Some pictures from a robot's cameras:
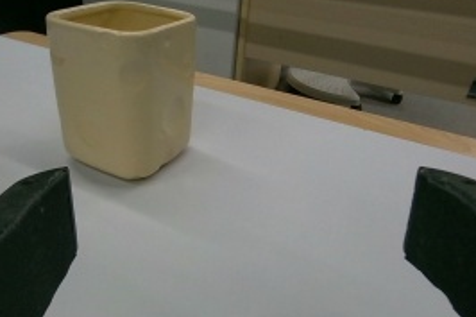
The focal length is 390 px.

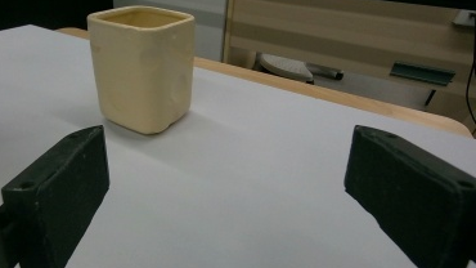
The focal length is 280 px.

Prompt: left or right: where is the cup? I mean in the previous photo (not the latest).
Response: left

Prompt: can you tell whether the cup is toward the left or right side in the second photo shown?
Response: left

